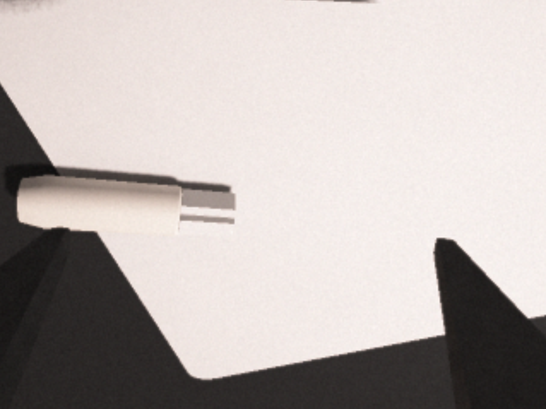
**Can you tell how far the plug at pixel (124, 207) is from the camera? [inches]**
6.7 in

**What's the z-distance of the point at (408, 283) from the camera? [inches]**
8.8 in

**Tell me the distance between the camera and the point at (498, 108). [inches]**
6.5 in

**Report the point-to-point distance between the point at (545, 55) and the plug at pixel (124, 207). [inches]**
4.6 in

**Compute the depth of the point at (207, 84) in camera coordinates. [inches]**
6.1 in

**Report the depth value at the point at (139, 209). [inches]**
6.7 in

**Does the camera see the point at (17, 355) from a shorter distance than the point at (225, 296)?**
Yes

